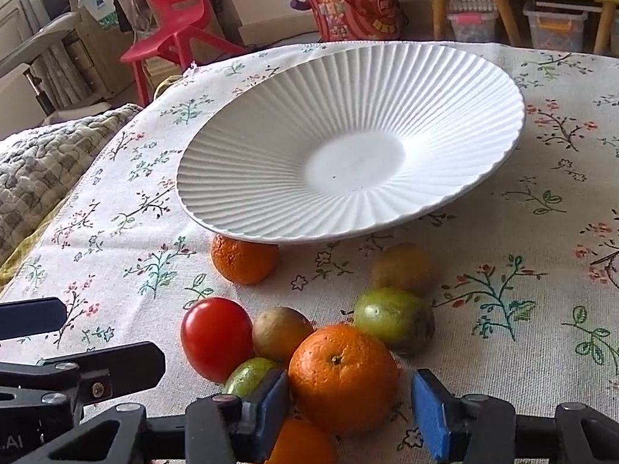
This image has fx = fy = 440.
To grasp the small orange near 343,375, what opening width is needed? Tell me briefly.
Best guess: 41 millimetres.
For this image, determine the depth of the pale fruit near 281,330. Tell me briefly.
Somewhere near 183 millimetres.
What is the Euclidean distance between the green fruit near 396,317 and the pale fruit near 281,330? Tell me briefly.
Best guess: 49 millimetres.
